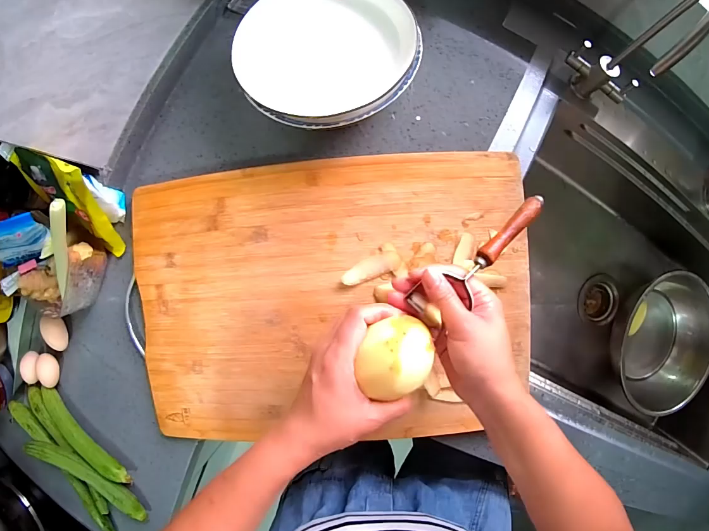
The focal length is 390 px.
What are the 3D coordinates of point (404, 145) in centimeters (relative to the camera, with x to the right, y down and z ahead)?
(5.7, -14.0, 43.5)

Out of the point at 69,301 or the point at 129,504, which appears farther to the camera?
the point at 129,504

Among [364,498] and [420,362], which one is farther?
[364,498]

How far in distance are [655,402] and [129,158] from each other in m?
0.956

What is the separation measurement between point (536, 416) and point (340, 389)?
0.163 metres

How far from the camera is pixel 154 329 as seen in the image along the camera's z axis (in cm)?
44.1

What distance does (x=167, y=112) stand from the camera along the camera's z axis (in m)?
0.447

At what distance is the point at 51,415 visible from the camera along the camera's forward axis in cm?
44.0

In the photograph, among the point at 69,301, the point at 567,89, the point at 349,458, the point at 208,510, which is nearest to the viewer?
the point at 208,510

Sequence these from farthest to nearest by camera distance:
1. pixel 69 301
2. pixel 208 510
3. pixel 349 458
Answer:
pixel 349 458, pixel 69 301, pixel 208 510

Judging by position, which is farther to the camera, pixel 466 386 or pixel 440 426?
pixel 440 426

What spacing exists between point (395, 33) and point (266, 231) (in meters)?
0.273

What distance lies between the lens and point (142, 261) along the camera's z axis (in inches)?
17.25

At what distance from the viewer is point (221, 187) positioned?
0.429m

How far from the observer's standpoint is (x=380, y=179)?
42.0 centimetres

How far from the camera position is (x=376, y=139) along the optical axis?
438mm

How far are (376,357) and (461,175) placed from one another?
231mm

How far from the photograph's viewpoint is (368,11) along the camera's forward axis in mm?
390

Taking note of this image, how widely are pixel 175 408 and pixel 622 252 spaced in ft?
2.640

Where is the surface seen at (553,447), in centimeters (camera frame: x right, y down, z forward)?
(16.4, 15.1, 26.6)

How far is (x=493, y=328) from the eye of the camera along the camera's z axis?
0.299 m

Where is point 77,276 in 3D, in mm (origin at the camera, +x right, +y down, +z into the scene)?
(-332, 9, 380)

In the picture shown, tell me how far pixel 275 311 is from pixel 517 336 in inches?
10.94
